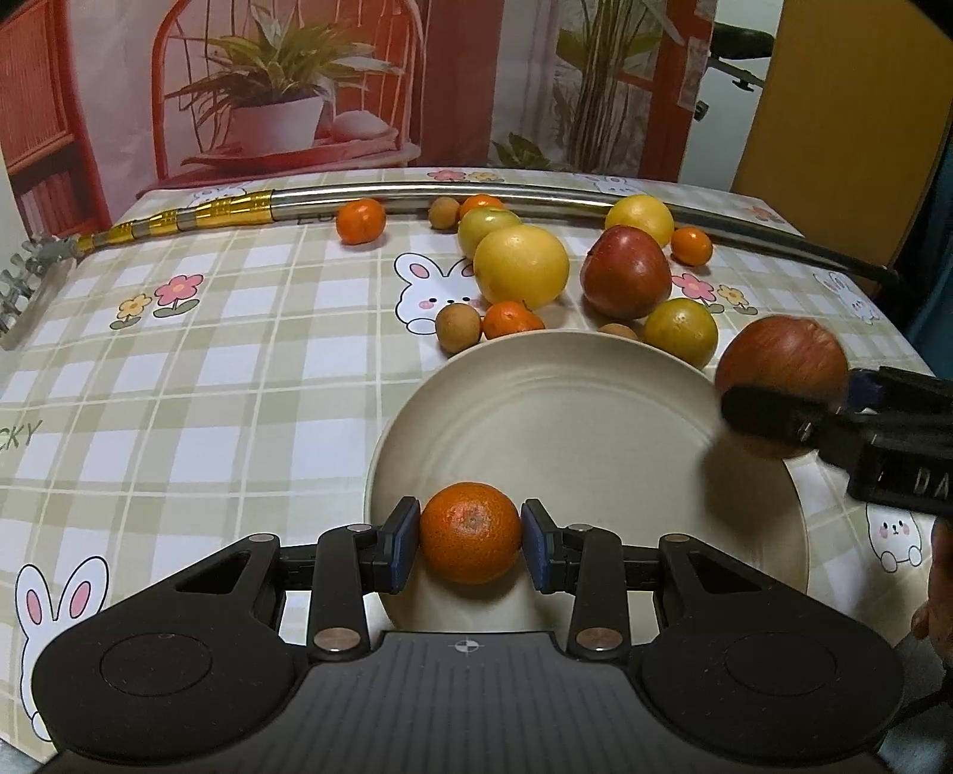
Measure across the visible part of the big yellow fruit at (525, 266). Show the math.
Physical span ≈ 5.8 cm
Endpoints: (473, 259), (568, 272)
Span in the image = √((568 − 473)² + (272 − 259)²) = 96 px
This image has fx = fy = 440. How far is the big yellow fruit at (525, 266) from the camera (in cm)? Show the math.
Depth = focal length × physical span ÷ span in the image = 440 × 5.8 ÷ 96 = 26.6 cm
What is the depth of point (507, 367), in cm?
22.1
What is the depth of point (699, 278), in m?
0.34
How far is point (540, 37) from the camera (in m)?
0.50
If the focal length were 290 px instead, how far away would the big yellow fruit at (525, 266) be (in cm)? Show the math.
Depth = focal length × physical span ÷ span in the image = 290 × 5.8 ÷ 96 = 17.5 cm
